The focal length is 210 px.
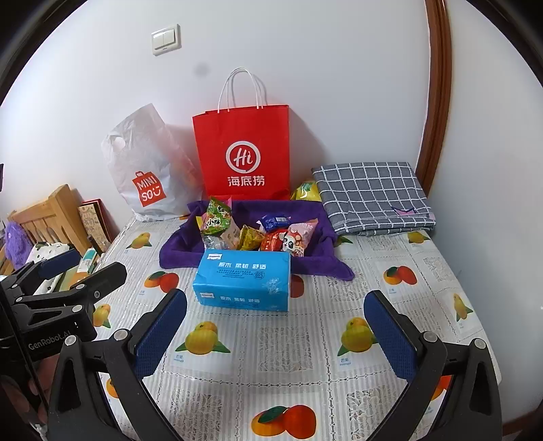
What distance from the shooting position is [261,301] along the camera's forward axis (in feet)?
1.033

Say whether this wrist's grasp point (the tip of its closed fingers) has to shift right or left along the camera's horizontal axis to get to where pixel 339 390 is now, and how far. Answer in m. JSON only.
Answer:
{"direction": "right", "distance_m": 0.086}

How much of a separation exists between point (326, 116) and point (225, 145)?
0.954 ft

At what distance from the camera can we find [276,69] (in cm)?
42.2

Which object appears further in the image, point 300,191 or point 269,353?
point 300,191

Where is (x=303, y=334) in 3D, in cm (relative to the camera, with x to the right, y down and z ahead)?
(4.3, 16.1, 29.3)

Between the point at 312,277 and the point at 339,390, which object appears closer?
the point at 339,390

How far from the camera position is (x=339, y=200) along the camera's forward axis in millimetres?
510

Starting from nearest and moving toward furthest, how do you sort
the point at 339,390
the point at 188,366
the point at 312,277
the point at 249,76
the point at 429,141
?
1. the point at 339,390
2. the point at 188,366
3. the point at 312,277
4. the point at 249,76
5. the point at 429,141

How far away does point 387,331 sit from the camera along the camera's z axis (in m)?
0.079

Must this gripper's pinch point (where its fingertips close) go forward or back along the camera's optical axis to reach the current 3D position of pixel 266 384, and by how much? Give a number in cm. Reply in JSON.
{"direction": "forward", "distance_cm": 10.0}

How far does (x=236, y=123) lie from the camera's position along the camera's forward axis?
0.425 m

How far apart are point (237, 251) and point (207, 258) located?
54 millimetres

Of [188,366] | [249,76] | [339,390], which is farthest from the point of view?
[249,76]

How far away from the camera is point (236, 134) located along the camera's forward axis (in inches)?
17.35

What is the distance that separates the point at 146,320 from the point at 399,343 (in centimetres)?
11.0

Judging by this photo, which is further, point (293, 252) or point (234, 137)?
point (234, 137)

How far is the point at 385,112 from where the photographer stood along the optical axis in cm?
48.6

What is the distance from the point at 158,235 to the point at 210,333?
326mm

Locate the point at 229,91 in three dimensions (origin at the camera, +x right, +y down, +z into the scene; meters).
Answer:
(-0.124, -0.372, 0.457)

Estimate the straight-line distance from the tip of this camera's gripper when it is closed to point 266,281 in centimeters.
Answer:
18.4

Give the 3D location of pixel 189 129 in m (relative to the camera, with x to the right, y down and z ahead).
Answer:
(-0.251, -0.295, 0.519)

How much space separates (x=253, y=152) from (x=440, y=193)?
598 mm

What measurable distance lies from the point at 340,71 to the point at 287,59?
145mm

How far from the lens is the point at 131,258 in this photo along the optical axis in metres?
0.427

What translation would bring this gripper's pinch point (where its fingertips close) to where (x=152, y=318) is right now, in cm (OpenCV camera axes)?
(-5.6, 0.3, -5.4)

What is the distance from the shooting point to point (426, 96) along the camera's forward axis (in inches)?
16.79
